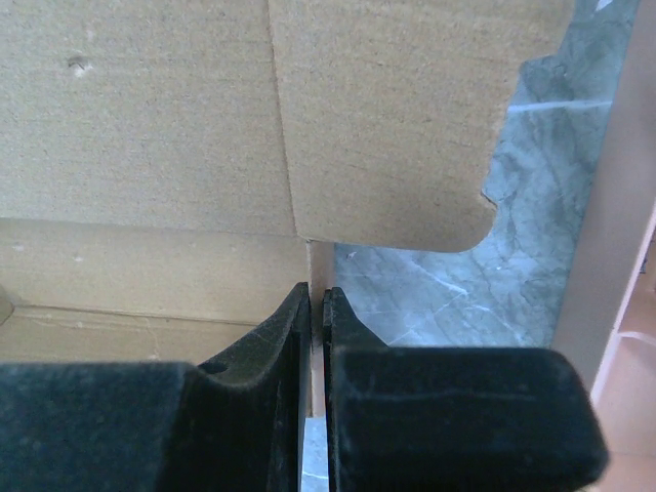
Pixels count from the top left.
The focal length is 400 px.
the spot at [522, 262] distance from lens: 18 cm
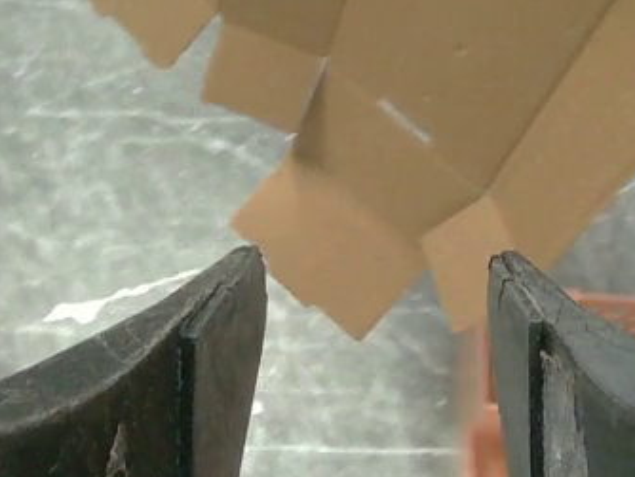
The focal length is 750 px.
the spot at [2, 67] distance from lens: 69 cm
